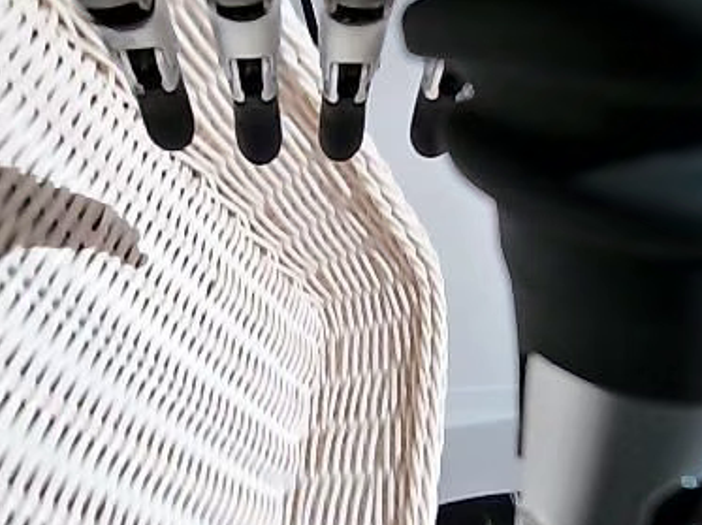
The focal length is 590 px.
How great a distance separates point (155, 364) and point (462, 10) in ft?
0.607

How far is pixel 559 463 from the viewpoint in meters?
0.071

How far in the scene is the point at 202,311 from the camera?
237 mm

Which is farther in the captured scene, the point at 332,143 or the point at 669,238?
the point at 332,143

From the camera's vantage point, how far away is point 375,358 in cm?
28.9

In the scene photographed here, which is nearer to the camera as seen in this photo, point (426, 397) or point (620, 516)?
point (620, 516)

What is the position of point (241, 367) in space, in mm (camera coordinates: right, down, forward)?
(-48, 46, 250)

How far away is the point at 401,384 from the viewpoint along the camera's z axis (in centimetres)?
27.9

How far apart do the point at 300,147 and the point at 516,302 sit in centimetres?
20.4

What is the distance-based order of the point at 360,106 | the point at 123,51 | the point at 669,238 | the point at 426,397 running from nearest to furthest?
the point at 669,238 < the point at 123,51 < the point at 360,106 < the point at 426,397

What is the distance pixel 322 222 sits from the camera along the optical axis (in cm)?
28.7

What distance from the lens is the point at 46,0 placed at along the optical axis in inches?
7.30

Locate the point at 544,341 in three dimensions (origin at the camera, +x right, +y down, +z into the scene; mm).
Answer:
(21, 9, 67)

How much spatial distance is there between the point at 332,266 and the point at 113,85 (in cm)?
13.6

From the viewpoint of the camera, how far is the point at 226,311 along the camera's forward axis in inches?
9.79

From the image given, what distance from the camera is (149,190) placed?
0.224 m

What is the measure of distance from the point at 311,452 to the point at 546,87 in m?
0.239

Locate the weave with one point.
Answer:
(29, 448)
